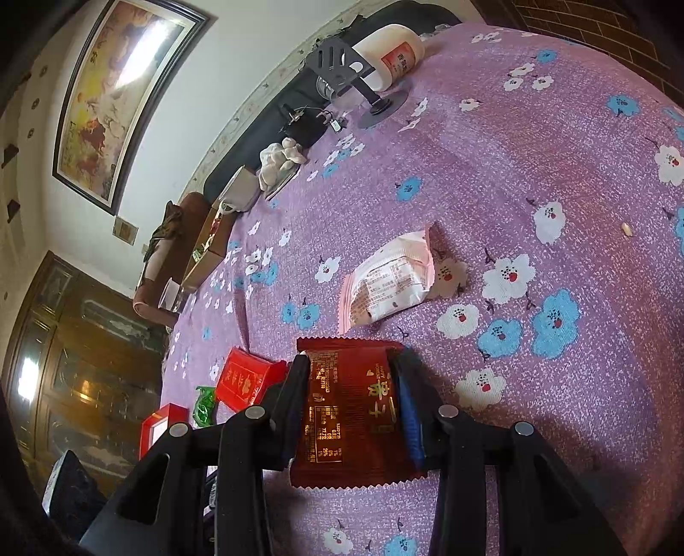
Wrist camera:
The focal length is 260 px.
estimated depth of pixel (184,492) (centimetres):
4.3
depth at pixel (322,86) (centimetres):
34.5
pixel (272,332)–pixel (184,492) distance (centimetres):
18.3
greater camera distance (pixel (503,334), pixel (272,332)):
pixel (272,332)
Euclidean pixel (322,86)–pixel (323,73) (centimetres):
12.5
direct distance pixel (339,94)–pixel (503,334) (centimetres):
31.7
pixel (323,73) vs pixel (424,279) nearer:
pixel (424,279)
